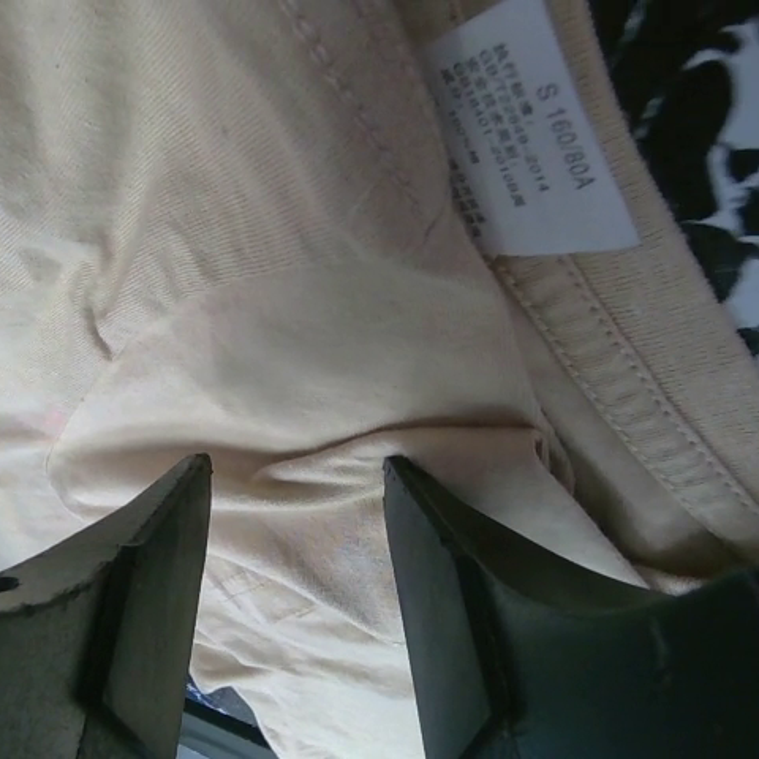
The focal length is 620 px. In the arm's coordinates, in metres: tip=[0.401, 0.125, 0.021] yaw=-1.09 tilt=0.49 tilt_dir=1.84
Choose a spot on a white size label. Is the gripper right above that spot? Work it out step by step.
White size label: pixel (530, 139)
Where the gripper would land: (303, 453)
Error right in the image ≈ 0.034 m
Error up in the image ≈ 0.082 m
Image right, in the arm's axes = (cos(yaw), sin(yaw)) = (cos(-1.09), sin(-1.09)) = (0.462, -0.887)
Image up, in the arm's axes = (-sin(yaw), cos(yaw)) = (0.887, 0.462)
Move = error right * image right + error up * image up = 0.034 * (0.462, -0.887) + 0.082 * (0.887, 0.462) = (0.088, 0.008) m
New position = tip + move = (0.401, 0.125) + (0.088, 0.008) = (0.489, 0.133) m
Length of the move = sqrt(0.088^2 + 0.008^2) = 0.088 m
Lined up (within 0.02 m)? 0.088 >= 0.02, so no
